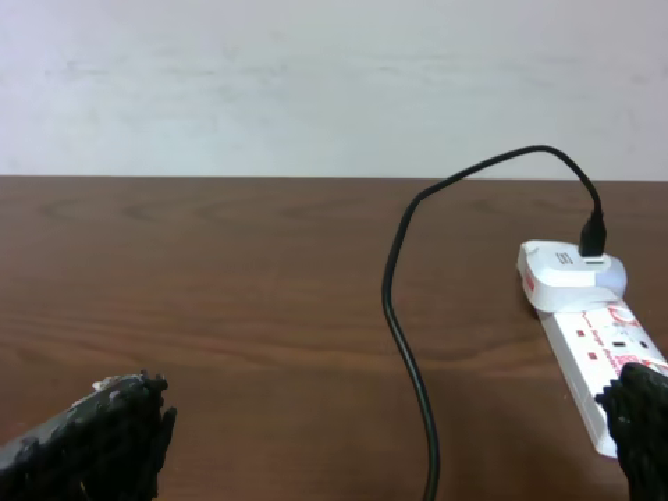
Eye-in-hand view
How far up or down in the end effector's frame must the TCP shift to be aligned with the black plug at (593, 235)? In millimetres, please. down: 60 mm
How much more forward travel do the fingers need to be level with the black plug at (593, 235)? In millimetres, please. 240 mm
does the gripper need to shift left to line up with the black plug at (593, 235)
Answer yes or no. no
